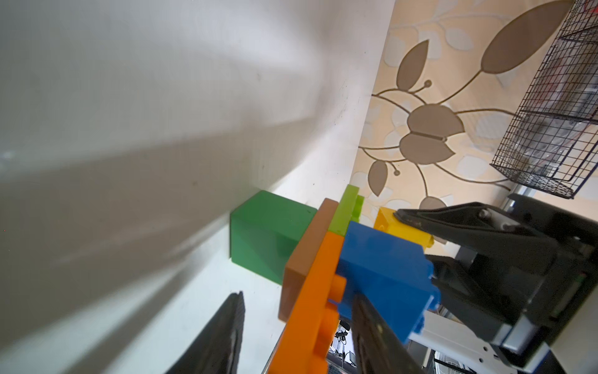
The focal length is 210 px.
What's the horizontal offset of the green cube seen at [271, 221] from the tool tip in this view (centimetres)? To line the gripper up with the green cube seen at [271, 221], it needs to move 1.5 cm to the left.
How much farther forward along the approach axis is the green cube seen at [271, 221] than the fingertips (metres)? To be level with the green cube seen at [271, 221], the gripper must still advance 0.030 m.
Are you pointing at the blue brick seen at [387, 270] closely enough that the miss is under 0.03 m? no
